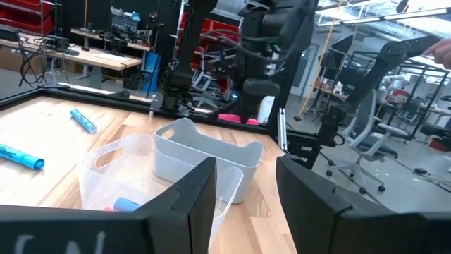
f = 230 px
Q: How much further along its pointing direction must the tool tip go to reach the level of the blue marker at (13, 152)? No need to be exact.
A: About 0.23 m.
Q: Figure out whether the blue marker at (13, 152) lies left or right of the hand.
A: Left, judging by the image.
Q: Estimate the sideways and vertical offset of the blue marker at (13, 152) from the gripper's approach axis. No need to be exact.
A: You'd move 0.36 m left and 0.10 m down.
